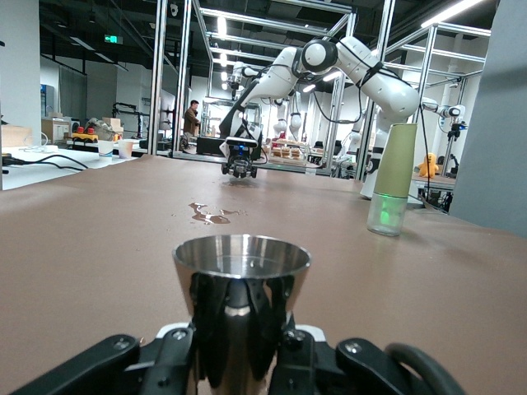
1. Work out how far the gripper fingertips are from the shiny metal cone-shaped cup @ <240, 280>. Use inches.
I estimate 3.0 in.
